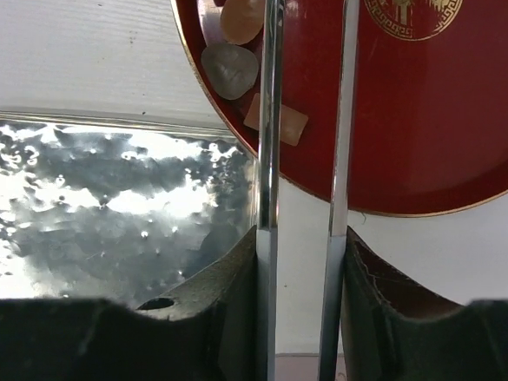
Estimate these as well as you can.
If the robot picked up the red plate at <494, 57>, it would carry it to the metal tray at <102, 201> by moving it to the left in the frame.
Toward the metal tray at <102, 201>, the red plate at <494, 57> must move in the image in this vertical direction: down.
